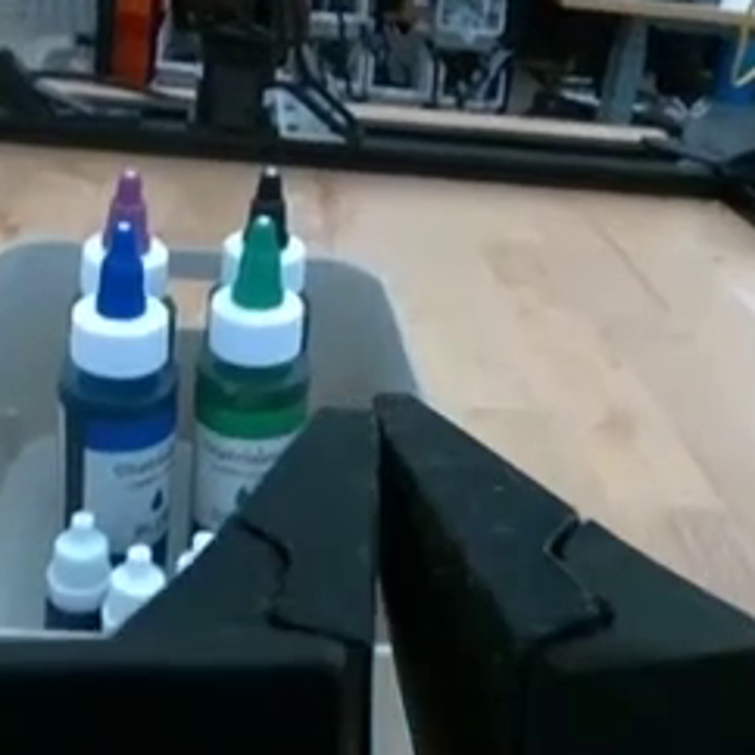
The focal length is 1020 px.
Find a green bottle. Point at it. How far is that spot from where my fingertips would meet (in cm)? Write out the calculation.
Where the fingertips would meet: pixel (372, 432), depth: about 10.9 cm
Green bottle: pixel (251, 388), depth: about 29.3 cm
Ahead = object depth - fingertip depth = 29.3 - 10.9 = 18.4 cm
Right of the fingertips: about -1.7 cm
Down from the fingertips: about 1.9 cm
Distance = sqrt(ahead^2 + right^2 + down^2) = sqrt(18.4^2 + (-1.7)^2 + 1.9^2) = 18.6 cm
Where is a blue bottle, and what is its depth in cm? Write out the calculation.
Location: (120, 379)
Edge pixels: (60, 391), (176, 391)
Span in the image = 176 - 60 = 116 px
Real span: about 3.2 cm
Depth = focal length * real span / span in the image = 1020 * 3.2 / 116 = 28.1 cm
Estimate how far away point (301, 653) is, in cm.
3.7
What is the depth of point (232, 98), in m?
0.720
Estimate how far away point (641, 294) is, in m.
0.576
